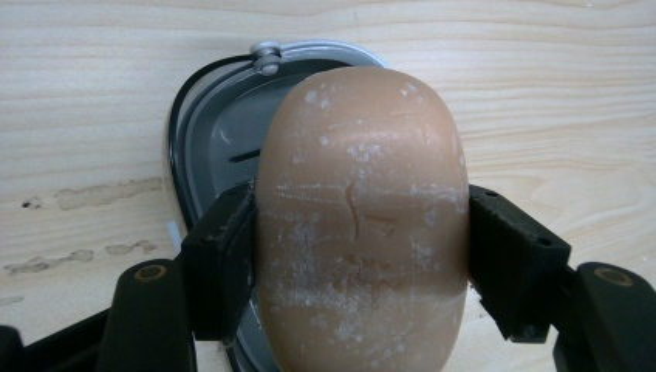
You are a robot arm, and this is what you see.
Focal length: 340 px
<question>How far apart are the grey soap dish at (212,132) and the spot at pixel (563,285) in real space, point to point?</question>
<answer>about 12.6 cm</answer>
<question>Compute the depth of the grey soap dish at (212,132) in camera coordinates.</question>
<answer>about 13.8 cm</answer>
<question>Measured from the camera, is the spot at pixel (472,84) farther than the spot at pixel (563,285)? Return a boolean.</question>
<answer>true</answer>
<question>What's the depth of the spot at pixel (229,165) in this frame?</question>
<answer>about 14.4 cm</answer>
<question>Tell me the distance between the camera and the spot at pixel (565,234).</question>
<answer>about 21.2 cm</answer>
